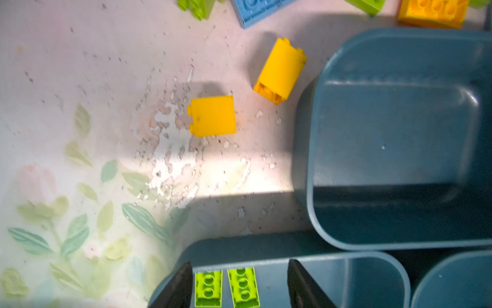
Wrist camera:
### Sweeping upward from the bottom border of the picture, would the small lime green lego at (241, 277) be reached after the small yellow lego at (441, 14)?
No

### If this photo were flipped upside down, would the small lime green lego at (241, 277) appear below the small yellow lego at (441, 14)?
No

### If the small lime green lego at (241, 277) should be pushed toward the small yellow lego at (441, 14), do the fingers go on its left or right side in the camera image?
Left

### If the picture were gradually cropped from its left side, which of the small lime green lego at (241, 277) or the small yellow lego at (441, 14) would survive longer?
The small yellow lego

